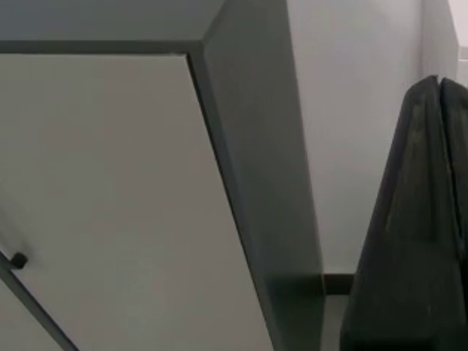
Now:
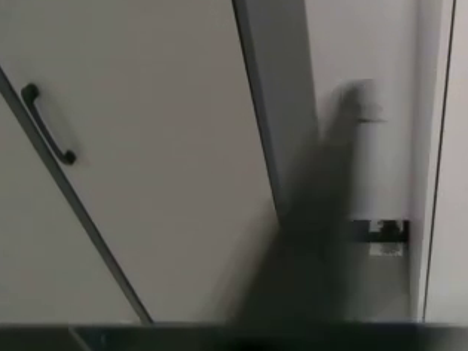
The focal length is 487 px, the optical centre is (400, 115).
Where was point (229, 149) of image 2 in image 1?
[205, 249]
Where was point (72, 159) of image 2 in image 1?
[22, 262]
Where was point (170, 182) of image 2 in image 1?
[139, 281]
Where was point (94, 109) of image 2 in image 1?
[45, 212]
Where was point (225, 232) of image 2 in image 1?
[205, 326]
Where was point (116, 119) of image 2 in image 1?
[72, 222]
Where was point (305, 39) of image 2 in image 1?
[295, 99]
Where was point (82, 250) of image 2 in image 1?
[44, 345]
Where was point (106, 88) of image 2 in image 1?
[57, 192]
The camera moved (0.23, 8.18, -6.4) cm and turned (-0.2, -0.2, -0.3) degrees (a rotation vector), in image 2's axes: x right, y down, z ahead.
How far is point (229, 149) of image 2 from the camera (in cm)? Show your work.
Match in image 1: (205, 249)
Lens distortion: small
Without the rotation = (205, 249) rotated by (0.2, 0.2, 0.3) degrees = (206, 246)
Parallax in y = 246 − 149 = 97 px
Pixels from centre = 246 − 115 = 131 px
Depth = (focal length × move down − pixels from centre × move ahead) / parallax = (487 × 8.18 − 131 × (-6.4)) / 97 = (3983.66 − (-838.4)) / 97 = 4822.06 / 97 = 49.7 cm
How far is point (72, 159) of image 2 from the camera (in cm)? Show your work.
Match in image 1: (22, 262)
Lens distortion: too large to triangulate
Depth ≈ 48.4 cm
